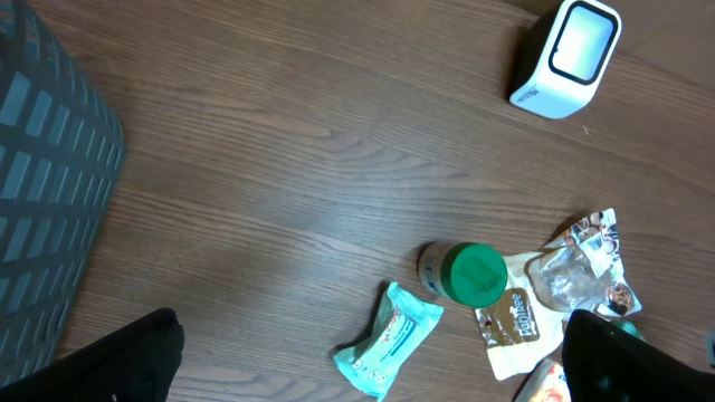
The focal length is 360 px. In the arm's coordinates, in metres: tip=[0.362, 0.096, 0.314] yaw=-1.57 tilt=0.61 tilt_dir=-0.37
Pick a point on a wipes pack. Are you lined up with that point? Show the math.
Wipes pack: pixel (369, 362)
Going straight down, the gripper lands at: (285, 259)
Error right in the picture ≈ 0.089 m
Error up in the picture ≈ -0.106 m
Picture right, in the arm's axes = (cos(yaw), sin(yaw)) = (cos(-1.57), sin(-1.57)) = (0.001, -1.000)
Picture up, in the arm's axes = (-sin(yaw), cos(yaw)) = (1.000, 0.001)
Move = error right × picture right + error up × picture up = 0.089 × (0.001, -1.000) + (-0.106) × (1.000, 0.001) = (-0.106, -0.089) m
New position = tip + move = (0.362, 0.096) + (-0.106, -0.089) = (0.256, 0.007) m
Length of the move = √((-0.106)² + (-0.089)²) = 0.138 m
Lined up (within 0.02 m)? 0.138 ≥ 0.02, so no
